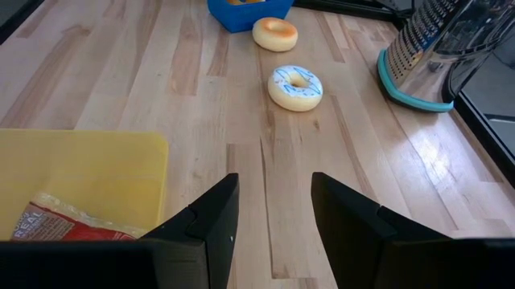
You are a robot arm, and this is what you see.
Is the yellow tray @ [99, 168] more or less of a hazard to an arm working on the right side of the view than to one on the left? less
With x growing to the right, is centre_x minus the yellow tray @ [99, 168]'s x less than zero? no
